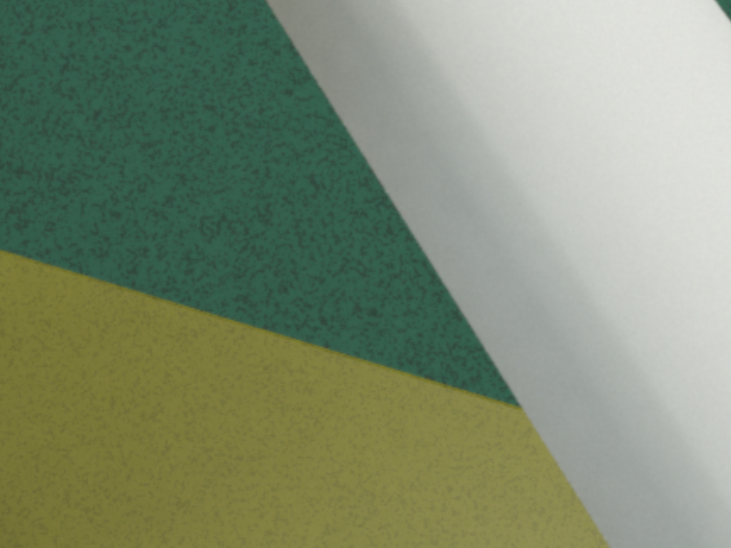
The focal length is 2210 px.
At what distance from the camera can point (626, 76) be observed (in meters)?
0.342

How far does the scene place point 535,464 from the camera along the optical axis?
2.851ft

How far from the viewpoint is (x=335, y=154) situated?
1.679m

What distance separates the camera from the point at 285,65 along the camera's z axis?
1.707 metres

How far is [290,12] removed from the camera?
382mm

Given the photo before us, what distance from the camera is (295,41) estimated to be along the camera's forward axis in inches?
15.14

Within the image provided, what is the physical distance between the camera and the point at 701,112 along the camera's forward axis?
1.115ft

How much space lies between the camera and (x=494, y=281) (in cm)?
34.6

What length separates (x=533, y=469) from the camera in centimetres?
86.8
